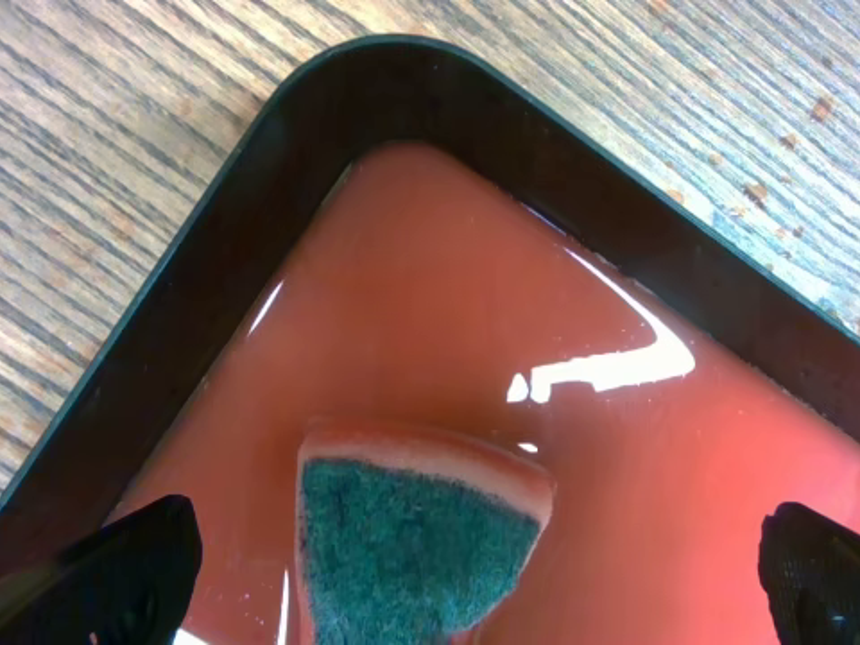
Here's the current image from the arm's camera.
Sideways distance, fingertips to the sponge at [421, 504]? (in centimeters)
Something like 1.0 cm to the left.
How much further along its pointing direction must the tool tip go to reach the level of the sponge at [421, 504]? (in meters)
Around 0.012 m forward.
